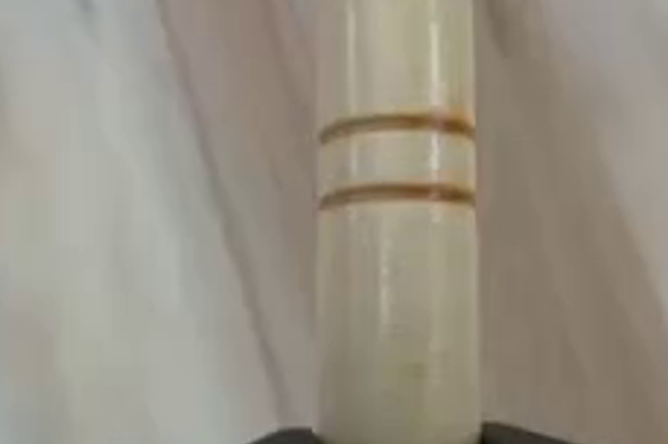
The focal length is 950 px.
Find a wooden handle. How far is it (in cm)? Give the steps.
Position in the image: (401, 395)
Opposite edges: (322, 398), (479, 398)
Size in the image = 479 - 322 = 157 px
True size: about 1.6 cm
Distance from the camera = focal length * true size / size in the image = 950 * 1.6 / 157 = 9.7 cm
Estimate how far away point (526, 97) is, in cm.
18.7
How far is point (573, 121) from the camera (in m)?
0.185
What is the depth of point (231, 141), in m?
0.189
